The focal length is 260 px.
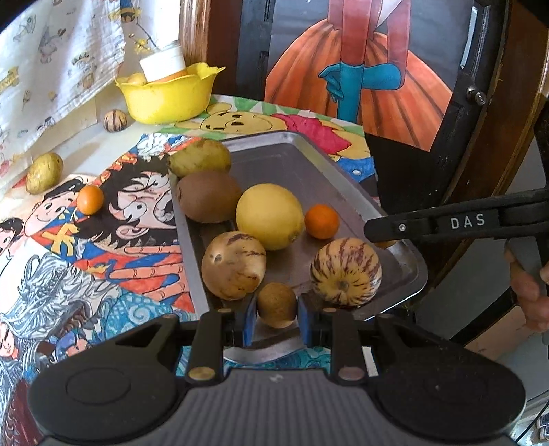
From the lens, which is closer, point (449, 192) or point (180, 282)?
point (180, 282)

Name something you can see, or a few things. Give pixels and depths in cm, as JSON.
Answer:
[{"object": "small brown fruit", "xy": [276, 304], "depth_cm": 14.2}]

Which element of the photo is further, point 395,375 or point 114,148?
point 114,148

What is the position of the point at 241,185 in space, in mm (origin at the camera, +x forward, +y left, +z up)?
(293, 41, 61)

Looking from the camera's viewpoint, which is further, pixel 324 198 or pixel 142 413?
pixel 324 198

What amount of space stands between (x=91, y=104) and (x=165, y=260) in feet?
1.331

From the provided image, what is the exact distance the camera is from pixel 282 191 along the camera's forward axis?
20.8 centimetres

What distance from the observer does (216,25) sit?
0.447 metres

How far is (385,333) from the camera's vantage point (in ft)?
0.258

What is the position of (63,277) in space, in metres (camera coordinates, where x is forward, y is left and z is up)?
(0.171, 0.197, -0.037)

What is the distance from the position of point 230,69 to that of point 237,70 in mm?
53

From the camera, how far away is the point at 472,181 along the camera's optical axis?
2.129ft

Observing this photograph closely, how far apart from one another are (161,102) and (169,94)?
20 millimetres

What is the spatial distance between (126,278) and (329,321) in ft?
0.573

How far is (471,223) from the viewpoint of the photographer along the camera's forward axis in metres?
0.102

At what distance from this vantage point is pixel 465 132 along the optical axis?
65.5cm

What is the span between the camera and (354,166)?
0.331 m

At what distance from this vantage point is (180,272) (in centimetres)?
20.3
